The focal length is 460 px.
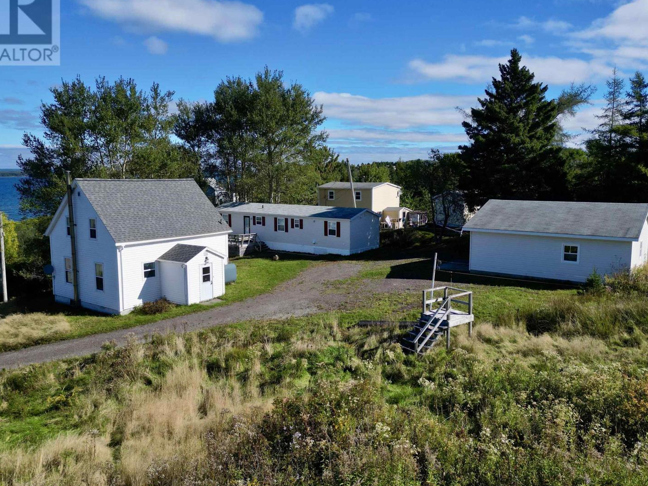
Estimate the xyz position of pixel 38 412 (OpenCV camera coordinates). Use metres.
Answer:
(-6.02, 3.57, 9.93)

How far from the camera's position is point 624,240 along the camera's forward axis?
838 inches

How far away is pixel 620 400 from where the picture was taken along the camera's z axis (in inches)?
300

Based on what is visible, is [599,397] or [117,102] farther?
[117,102]

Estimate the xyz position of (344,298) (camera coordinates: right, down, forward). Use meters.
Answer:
(0.95, 2.54, 21.05)

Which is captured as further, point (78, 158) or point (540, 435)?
point (78, 158)

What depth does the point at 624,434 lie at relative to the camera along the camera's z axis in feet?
23.4

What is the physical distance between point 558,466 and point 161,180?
24.4 m

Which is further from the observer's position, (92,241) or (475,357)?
(92,241)

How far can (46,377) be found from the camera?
12.2 metres

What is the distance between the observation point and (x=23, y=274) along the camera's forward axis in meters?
29.2

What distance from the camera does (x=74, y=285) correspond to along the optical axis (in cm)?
2287

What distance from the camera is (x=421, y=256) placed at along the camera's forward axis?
1248 inches

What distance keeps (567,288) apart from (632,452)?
1740cm

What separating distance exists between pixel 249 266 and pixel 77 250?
10900mm

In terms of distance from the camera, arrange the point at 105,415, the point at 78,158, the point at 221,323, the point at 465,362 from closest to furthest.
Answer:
the point at 105,415, the point at 465,362, the point at 221,323, the point at 78,158

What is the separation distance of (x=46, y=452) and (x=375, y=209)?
44.4 metres

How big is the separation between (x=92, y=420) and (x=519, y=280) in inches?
828

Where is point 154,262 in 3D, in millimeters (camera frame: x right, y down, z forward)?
(-8044, 914, 22071)

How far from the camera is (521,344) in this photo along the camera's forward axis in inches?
485

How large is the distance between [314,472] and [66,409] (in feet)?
21.3

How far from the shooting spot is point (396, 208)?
50518 mm

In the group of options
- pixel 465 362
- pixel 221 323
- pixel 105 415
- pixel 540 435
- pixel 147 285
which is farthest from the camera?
pixel 147 285
